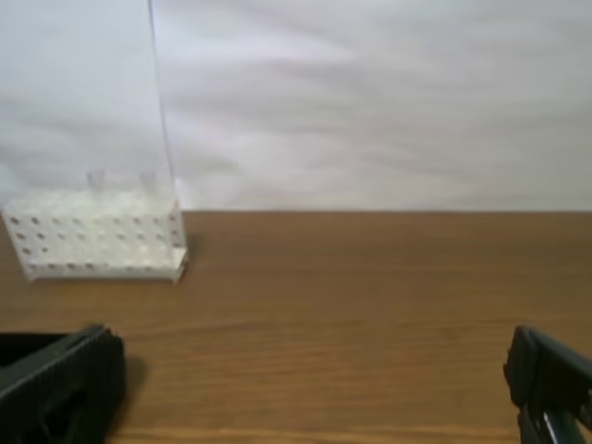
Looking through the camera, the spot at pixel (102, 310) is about 17.1 inches away.
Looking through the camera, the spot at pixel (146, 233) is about 18.0 inches away.
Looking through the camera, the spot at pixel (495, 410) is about 12.2 inches away.
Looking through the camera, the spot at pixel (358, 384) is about 13.3 inches away.
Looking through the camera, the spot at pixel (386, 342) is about 15.1 inches away.
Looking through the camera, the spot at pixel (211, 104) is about 22.6 inches away.
